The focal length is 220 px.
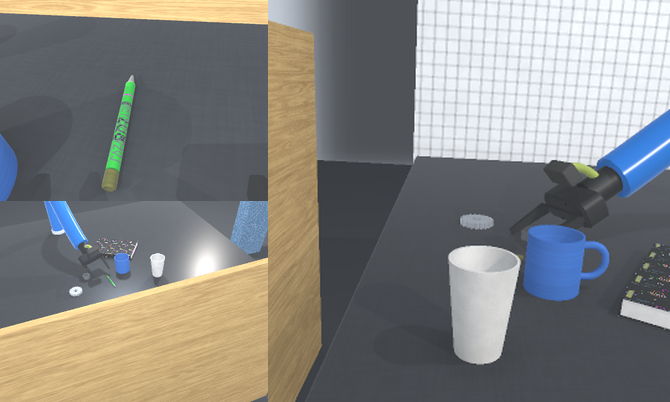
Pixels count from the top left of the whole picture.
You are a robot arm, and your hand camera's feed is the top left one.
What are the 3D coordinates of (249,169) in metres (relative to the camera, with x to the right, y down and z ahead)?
(0.065, 0.039, 0.128)

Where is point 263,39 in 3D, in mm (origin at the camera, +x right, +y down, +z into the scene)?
(134, -64, 228)

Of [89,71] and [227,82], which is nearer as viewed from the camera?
[227,82]

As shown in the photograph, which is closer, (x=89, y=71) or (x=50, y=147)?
(x=50, y=147)

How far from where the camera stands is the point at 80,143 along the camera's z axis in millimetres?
148

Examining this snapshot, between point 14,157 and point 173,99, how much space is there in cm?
11.9

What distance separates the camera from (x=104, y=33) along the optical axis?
0.875 feet

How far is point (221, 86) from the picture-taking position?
180 mm

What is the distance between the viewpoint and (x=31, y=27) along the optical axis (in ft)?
0.975

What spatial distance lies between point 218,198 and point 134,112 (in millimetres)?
77

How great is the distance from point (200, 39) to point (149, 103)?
0.370 ft

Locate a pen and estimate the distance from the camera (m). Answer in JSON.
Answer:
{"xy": [118, 139], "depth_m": 0.139}

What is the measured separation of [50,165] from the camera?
0.138m

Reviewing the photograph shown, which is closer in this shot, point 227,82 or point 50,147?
point 50,147

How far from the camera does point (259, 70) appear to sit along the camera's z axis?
0.629 feet

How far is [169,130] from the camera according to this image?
151 millimetres

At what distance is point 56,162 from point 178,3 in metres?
0.562

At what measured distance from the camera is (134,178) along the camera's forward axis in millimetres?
128
